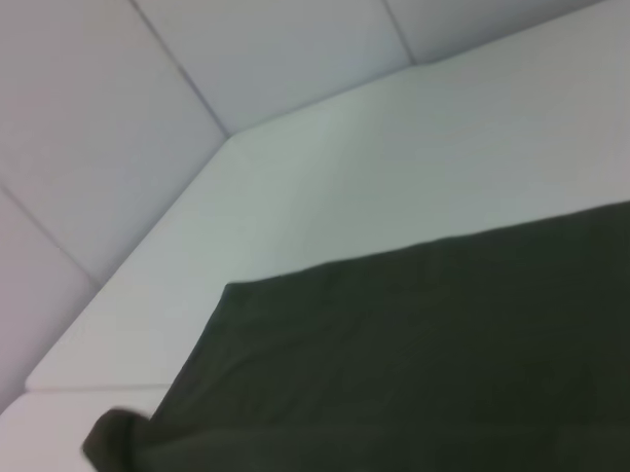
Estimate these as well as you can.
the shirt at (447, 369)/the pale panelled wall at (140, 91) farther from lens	The pale panelled wall
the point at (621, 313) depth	37.6 cm
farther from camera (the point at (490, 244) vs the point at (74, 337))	The point at (74, 337)
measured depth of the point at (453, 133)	67.5 cm
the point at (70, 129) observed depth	88.6 cm
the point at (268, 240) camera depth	71.2 cm
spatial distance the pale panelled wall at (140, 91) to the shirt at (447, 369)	73.8 cm
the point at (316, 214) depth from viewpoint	69.9 cm
